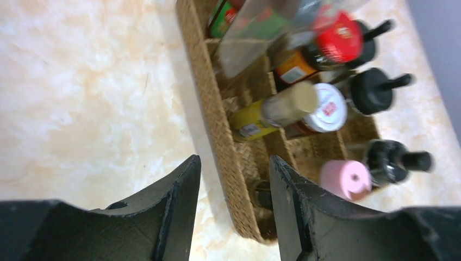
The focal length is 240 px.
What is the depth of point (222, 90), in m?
0.314
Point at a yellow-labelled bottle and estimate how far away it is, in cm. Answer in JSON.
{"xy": [279, 110], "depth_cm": 22.1}
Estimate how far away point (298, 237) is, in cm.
8.3
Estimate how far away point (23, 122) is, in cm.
24.6
